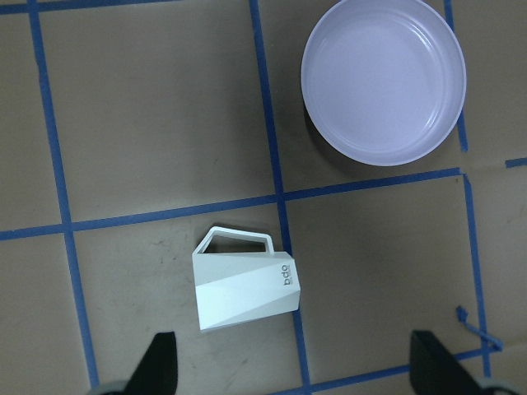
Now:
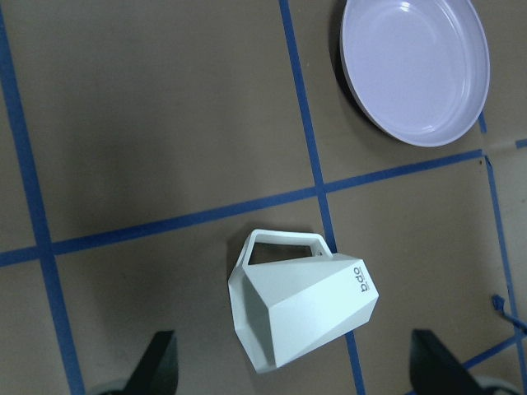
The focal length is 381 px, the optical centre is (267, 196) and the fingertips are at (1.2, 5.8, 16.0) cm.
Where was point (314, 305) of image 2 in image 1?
[237, 290]
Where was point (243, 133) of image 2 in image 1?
[214, 149]
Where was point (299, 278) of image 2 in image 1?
[231, 268]
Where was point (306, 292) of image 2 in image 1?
[232, 279]
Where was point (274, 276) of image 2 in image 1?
[212, 263]
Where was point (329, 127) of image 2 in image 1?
[293, 145]
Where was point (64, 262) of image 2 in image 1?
[80, 237]
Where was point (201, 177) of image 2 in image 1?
[178, 182]
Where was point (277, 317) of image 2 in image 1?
[202, 294]
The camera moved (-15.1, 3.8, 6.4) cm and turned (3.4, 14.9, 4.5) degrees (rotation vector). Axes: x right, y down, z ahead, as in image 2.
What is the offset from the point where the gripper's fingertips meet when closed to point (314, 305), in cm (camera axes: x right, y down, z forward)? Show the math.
In image 1: (237, 290)
Lens distortion: small
Without the rotation = (237, 290) rotated by (-3.4, -14.9, -4.5) degrees = (141, 327)
Disparity in x = 141 - 314 = -173 px
Pixels from centre = 141 - 267 = -126 px
Depth = (focal length * move right - pixels from centre * move ahead) / disparity = (381 * (-15.1) - (-126) * 6.4) / (-173) = (-5753.1 - (-806.4)) / (-173) = -4946.7 / (-173) = 28.6 cm
Right of the camera = (x - centre x) * depth / focal length = (314 - 267) * 28.6 / 381 = 3.5 cm
Down from the camera = (y - centre y) * depth / focal length = (305 - 196) * 28.6 / 381 = 8.2 cm
Offset = (right, down, depth) - fingertips = (3.5, 8.2, 28.6) - (1.2, 5.8, 16.0) = (2.3, 2.4, 12.6) cm
Between the fingers? no
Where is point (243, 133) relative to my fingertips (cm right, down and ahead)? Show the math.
In image 1: (214, 149)
Lens distortion: small
Without the rotation = (214, 149) rotated by (-3.4, -14.9, -4.5) degrees = (104, 178)
Disparity in x = 104 - 243 = -139 px
Pixels from centre = 104 - 267 = -163 px
Depth = (focal length * move right - pixels from centre * move ahead) / disparity = (381 * (-15.1) - (-163) * 6.4) / (-139) = (-5753.1 - (-1043.2)) / (-139) = -4709.9 / (-139) = 33.9 cm
Right of the camera = (x - centre x) * depth / focal length = (243 - 267) * 33.9 / 381 = -2.1 cm
Down from the camera = (y - centre y) * depth / focal length = (133 - 196) * 33.9 / 381 = -5.6 cm
Offset = (right, down, depth) - fingertips = (-2.1, -5.6, 33.9) - (1.2, 5.8, 16.0) = (-3.3, -11.4, 17.9) cm
Between the fingers? no
